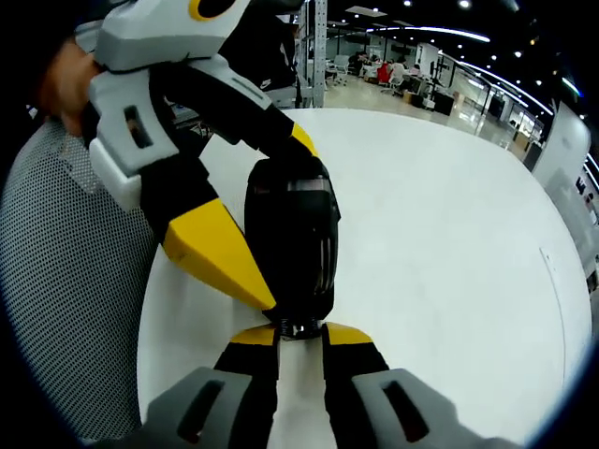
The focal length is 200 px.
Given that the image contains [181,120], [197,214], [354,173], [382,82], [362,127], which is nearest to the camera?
[197,214]

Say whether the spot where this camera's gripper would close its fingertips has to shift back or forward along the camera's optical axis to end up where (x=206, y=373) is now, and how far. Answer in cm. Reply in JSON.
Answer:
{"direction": "back", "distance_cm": 7.4}

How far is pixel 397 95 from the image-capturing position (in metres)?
3.429

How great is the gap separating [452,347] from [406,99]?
465.8 cm

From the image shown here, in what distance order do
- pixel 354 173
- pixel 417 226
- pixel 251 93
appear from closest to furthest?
pixel 251 93, pixel 417 226, pixel 354 173

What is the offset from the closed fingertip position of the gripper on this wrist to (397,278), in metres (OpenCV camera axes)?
(0.073, -0.023, 0.021)

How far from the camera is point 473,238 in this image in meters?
0.169

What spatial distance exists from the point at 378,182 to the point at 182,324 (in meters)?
0.248

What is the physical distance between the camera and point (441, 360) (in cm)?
9.9

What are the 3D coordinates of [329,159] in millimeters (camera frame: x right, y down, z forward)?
(36, -96, 250)

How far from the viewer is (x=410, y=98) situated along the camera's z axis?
3.047m

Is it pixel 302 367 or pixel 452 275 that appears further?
pixel 452 275

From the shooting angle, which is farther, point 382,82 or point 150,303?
point 382,82

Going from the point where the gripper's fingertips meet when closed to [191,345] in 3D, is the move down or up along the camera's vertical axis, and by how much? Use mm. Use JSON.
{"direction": "down", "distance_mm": 23}

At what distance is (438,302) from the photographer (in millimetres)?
130

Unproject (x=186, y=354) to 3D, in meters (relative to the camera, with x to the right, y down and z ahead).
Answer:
(-0.086, 0.091, 0.107)

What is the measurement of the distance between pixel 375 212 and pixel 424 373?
0.156 meters

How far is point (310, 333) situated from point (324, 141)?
0.884ft

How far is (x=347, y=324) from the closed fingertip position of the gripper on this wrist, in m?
0.028

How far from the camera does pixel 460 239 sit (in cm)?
16.8

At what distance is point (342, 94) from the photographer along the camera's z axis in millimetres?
3000

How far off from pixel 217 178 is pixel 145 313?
181 millimetres

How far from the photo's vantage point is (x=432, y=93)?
284.5cm

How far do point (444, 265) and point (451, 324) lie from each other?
0.058 m

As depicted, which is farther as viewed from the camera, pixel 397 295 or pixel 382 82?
pixel 382 82

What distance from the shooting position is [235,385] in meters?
0.048

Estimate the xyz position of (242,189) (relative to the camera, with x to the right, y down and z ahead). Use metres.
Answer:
(-0.069, -0.048, 0.215)
